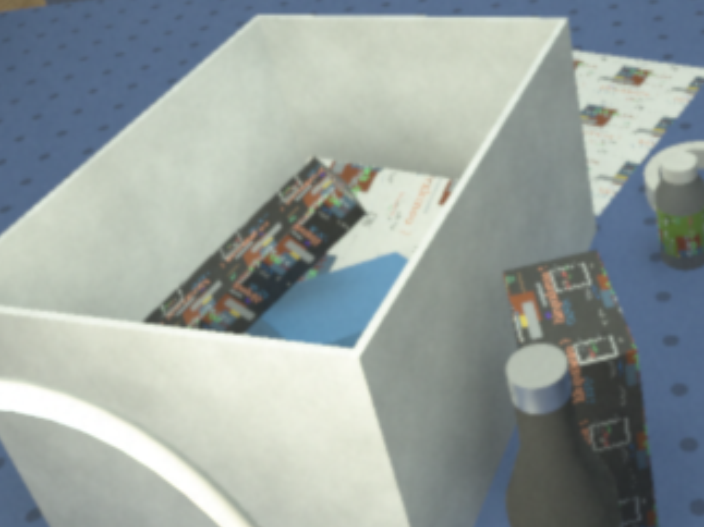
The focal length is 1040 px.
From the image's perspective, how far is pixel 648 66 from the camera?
46.27 inches

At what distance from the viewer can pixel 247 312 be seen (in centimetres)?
78.5

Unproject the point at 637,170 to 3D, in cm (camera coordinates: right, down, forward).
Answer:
(28.3, -9.0, 101.6)

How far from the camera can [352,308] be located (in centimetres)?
79.6

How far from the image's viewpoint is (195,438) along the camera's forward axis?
2.233 ft

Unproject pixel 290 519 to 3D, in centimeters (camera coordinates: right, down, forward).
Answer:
(-3.4, 15.6, 69.4)

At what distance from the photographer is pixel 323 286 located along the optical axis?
32.60 inches

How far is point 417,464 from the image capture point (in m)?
0.647

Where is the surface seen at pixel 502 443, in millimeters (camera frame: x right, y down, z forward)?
(110, 130, 777)

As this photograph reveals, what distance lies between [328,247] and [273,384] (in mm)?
184

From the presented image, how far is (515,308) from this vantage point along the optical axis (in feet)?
2.146

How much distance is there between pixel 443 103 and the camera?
937 mm

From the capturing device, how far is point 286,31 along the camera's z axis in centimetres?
96.3
